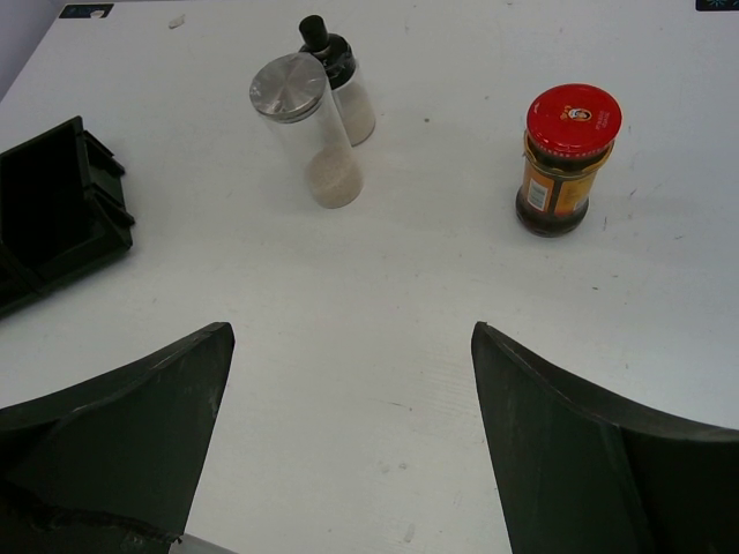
sensor-to-silver-lidded jar at (291, 97) distance - 37.6cm.
the silver-lidded jar at (291, 97) grasp width - 5.9cm.
the red-capped condiment bottle physical width - 5.8cm.
the silver-lidded jar at (291, 97) long side - 16.0cm.
the red-capped condiment bottle length - 13.9cm.
